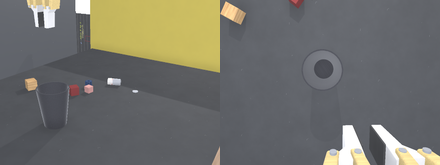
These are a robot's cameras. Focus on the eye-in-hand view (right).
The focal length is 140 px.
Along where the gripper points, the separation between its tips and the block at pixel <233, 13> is 25.7 centimetres.
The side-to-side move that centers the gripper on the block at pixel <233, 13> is 27.6 centimetres left.
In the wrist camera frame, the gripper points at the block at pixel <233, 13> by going up.
